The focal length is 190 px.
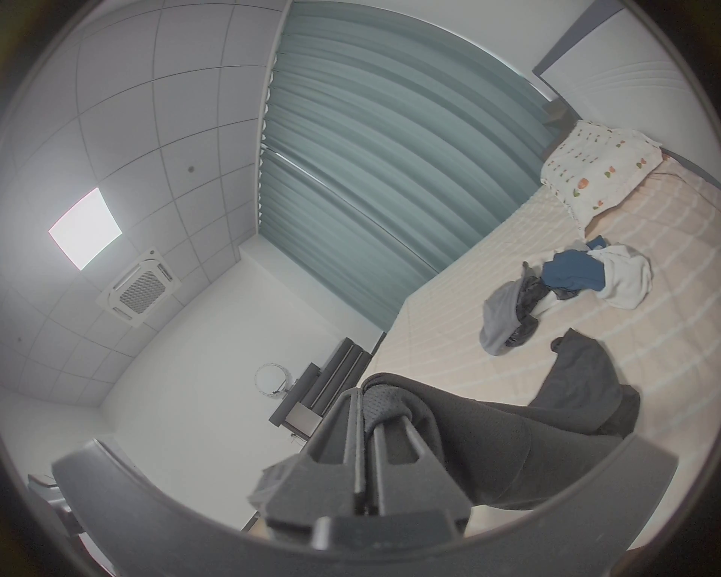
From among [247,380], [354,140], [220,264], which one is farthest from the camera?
[220,264]

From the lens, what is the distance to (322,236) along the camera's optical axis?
8.116 ft

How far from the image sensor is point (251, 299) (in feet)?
9.984

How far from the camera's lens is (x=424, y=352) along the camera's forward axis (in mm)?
940

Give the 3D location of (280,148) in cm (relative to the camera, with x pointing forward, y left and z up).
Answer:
(182.8, 90.5, 160.4)

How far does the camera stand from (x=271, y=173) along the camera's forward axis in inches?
84.45

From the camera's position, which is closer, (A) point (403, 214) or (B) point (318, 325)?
(A) point (403, 214)

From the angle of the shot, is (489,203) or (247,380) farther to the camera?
(247,380)

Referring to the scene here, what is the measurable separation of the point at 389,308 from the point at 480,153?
216.1 centimetres

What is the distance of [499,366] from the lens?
47.5 centimetres

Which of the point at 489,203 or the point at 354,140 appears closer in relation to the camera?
the point at 489,203

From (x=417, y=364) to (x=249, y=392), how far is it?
271.8 centimetres

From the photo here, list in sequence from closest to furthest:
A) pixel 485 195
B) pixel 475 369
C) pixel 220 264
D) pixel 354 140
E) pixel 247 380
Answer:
pixel 475 369 < pixel 485 195 < pixel 354 140 < pixel 247 380 < pixel 220 264

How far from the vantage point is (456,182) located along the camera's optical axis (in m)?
1.295

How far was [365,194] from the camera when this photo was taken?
5.783ft

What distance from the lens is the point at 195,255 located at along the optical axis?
2.185 m

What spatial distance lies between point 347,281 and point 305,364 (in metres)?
1.475

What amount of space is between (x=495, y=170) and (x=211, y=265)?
3700 millimetres

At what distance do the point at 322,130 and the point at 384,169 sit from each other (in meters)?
0.722

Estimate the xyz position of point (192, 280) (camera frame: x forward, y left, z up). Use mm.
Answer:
(2408, 2560, 126)

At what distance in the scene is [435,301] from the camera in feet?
4.161

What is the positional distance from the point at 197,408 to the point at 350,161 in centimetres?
374.2

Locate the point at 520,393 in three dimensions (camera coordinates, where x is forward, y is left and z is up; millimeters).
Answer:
(356, -396, -258)
